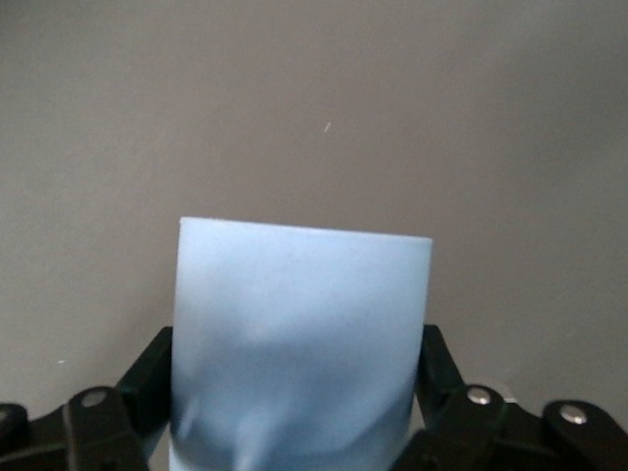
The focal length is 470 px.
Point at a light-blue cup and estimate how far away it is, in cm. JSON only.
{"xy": [297, 320], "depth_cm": 11.9}
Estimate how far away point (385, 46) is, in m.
0.43
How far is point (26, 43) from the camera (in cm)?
45.2
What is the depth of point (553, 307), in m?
0.49
